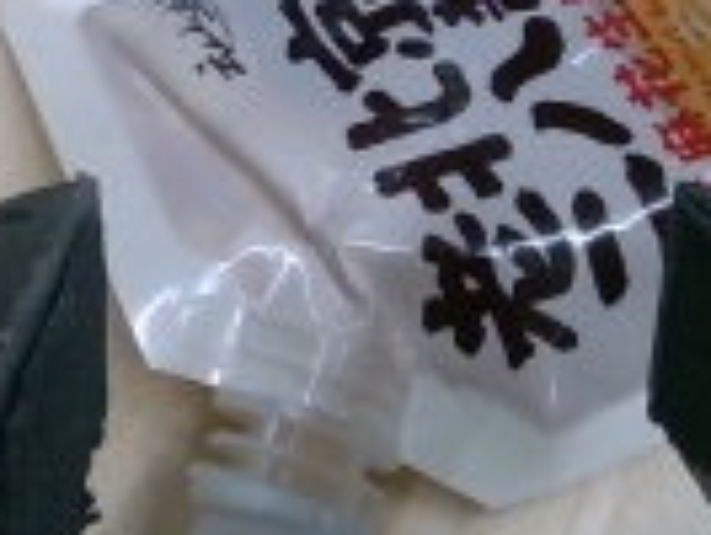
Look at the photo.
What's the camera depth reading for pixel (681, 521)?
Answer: Around 153 millimeters.
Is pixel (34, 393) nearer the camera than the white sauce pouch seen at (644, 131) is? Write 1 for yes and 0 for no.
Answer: 1
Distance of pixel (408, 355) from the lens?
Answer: Around 138 millimeters.
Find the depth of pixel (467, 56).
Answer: Around 153 millimeters.
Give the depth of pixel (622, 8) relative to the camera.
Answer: Around 160 millimeters.
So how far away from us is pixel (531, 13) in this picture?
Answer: Around 158 millimeters.
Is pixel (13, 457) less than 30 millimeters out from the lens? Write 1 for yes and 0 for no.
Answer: 0
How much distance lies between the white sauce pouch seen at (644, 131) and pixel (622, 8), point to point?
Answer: Around 21 millimeters.
